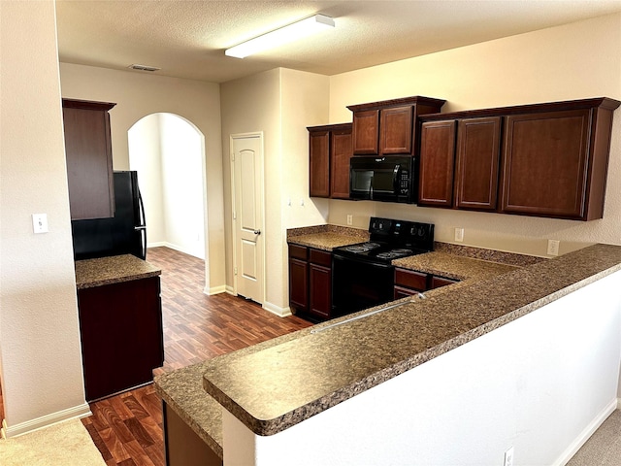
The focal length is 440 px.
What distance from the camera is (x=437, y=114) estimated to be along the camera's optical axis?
11.9 ft

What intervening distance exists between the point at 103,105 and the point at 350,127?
91.2 inches

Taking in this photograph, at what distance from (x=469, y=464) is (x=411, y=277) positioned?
2017mm

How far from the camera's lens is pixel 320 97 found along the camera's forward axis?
16.5ft

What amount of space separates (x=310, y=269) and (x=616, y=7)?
3.26 m

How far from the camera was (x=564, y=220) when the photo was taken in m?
3.22

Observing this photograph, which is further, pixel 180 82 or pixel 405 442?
pixel 180 82

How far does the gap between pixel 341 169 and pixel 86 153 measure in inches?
96.7

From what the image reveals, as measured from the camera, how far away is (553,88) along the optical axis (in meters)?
3.23

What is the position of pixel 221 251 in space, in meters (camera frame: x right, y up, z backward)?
(-1.19, -0.25, -5.86)

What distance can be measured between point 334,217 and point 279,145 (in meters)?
1.10

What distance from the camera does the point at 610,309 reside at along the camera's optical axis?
2.66 m

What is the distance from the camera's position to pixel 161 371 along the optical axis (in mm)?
3637

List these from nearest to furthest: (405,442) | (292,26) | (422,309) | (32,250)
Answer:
(405,442) → (422,309) → (32,250) → (292,26)

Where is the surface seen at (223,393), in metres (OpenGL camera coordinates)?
(-0.20, -0.37, -1.01)

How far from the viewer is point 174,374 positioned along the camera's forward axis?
169 centimetres

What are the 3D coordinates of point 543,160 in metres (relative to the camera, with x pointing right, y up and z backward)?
(1.61, 0.50, -3.01)

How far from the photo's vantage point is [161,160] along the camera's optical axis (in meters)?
8.95

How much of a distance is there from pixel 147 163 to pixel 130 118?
404cm

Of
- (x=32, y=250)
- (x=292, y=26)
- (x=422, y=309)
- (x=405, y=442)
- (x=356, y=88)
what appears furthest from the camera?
(x=356, y=88)

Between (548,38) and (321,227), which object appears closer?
(548,38)

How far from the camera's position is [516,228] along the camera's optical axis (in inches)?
138
